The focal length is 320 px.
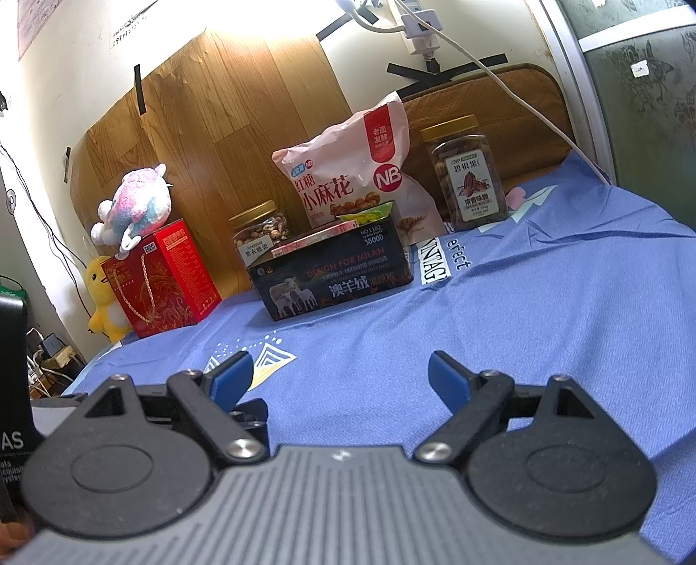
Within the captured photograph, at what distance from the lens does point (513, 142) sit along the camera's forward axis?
0.466 m

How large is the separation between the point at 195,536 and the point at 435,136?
1.596 ft

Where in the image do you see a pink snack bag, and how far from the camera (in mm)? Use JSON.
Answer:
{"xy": [348, 174], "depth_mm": 482}

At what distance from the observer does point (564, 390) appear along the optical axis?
71mm

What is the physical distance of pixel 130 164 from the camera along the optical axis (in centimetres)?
60.5

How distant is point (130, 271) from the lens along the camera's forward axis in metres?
0.562

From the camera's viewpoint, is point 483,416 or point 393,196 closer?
point 483,416

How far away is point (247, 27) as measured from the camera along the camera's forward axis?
0.454 m

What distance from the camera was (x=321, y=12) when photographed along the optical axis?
441 mm

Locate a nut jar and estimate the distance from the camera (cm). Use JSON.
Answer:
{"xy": [256, 230], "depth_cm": 53.8}

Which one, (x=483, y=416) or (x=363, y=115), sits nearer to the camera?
(x=483, y=416)

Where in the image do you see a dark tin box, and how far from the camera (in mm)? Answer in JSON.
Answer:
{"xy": [334, 278], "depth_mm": 399}

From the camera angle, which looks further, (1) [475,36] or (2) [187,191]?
(2) [187,191]

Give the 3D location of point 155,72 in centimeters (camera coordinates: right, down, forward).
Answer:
(-39.0, -44.4, 51.2)

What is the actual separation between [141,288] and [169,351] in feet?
0.591

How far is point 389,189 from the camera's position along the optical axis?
0.465 metres

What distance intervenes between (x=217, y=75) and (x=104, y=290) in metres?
0.521

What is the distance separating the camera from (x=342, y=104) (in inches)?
20.05

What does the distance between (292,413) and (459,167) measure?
0.381 m

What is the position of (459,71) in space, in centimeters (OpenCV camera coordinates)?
(20.9, -35.6, 44.7)
